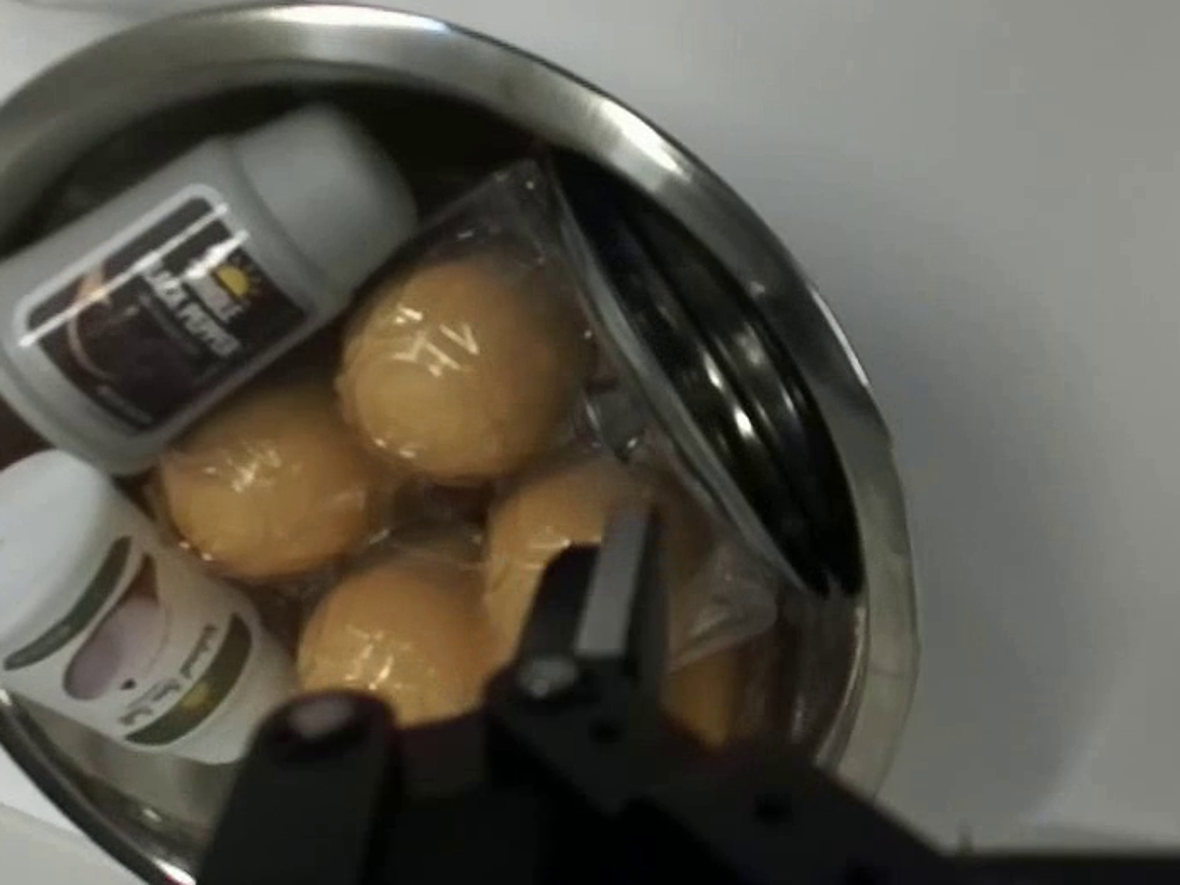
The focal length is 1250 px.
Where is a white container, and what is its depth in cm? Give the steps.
Location: (63, 601)
Edges: (65, 715), (150, 522)
Span in the image = sqrt((150 - 65)^2 + (715 - 522)^2) = 211 px
Physical span ≈ 3.8 cm
Distance from the camera = focal length * physical span / span in the image = 1250 * 3.8 / 211 = 22.5 cm
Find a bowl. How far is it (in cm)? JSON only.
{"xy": [397, 62], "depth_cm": 20.3}
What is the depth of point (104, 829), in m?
0.261
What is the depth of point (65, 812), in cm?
26.1
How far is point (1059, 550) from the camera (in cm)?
28.9
